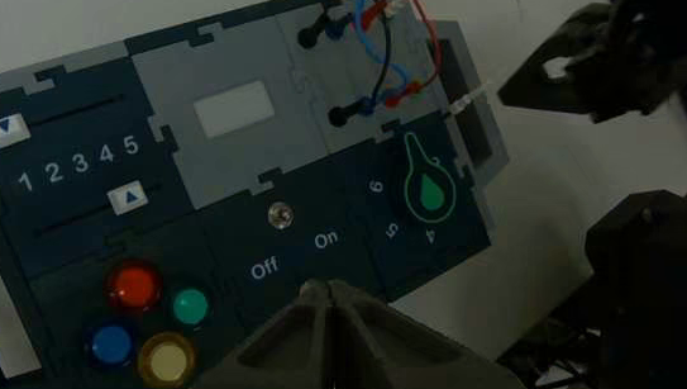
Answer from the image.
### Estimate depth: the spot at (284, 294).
Around 343 millimeters

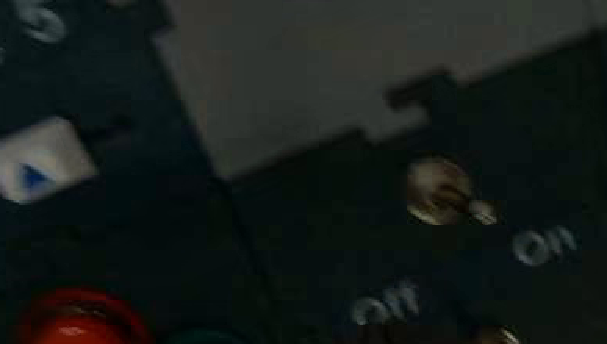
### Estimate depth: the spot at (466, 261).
Around 172 millimeters

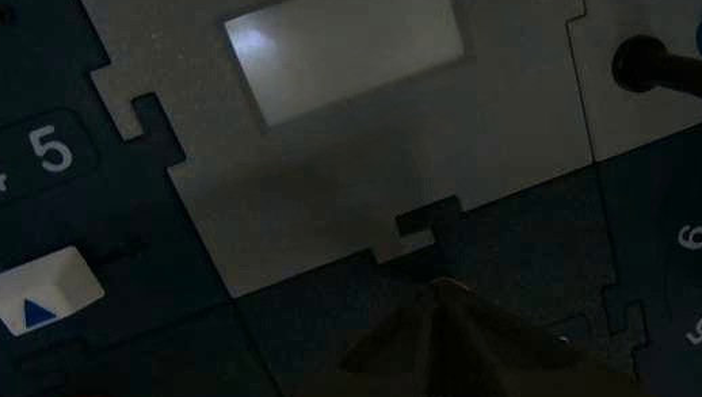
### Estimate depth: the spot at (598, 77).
Around 135 millimeters

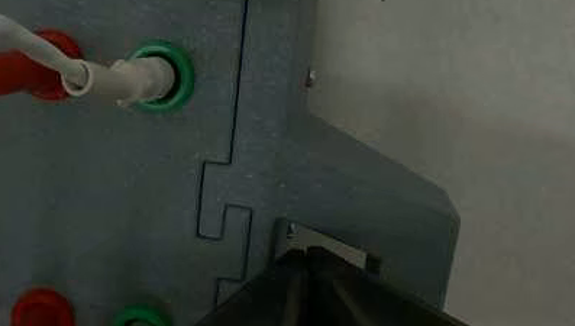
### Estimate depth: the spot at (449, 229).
Around 112 millimeters

